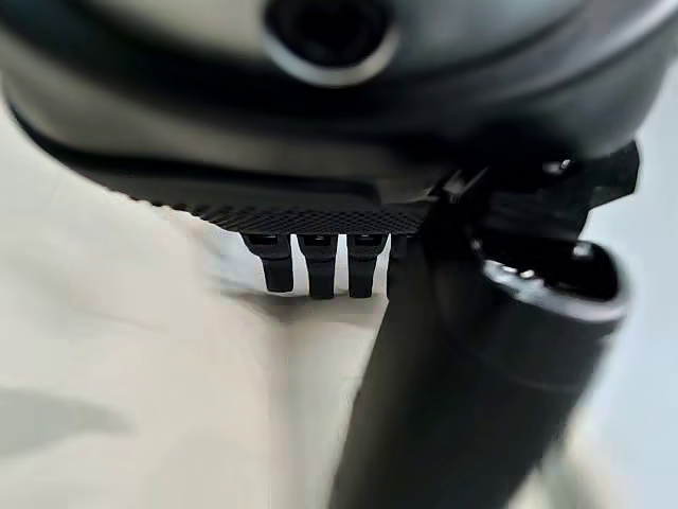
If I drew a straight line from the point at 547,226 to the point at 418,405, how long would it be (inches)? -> About 1.9in.
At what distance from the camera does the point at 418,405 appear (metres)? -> 0.074m.
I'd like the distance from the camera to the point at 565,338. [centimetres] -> Estimated at 5.8cm.
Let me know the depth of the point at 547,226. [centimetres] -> About 6.4cm.
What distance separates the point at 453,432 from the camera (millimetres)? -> Maybe 72mm.
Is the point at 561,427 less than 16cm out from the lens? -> Yes.
